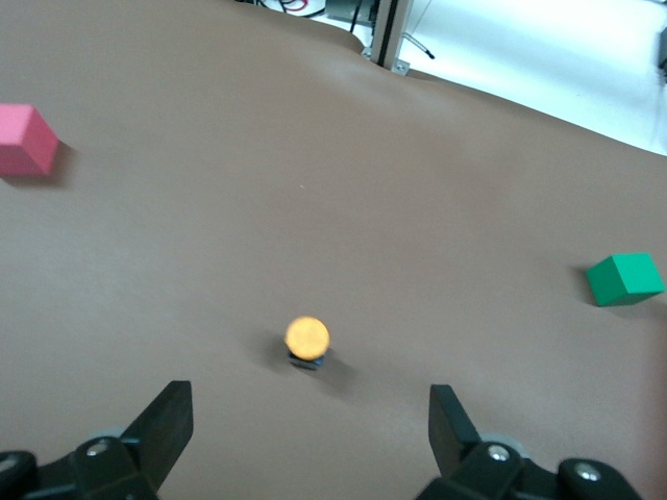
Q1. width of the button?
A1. 4.2 centimeters

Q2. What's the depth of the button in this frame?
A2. 36.5 centimeters

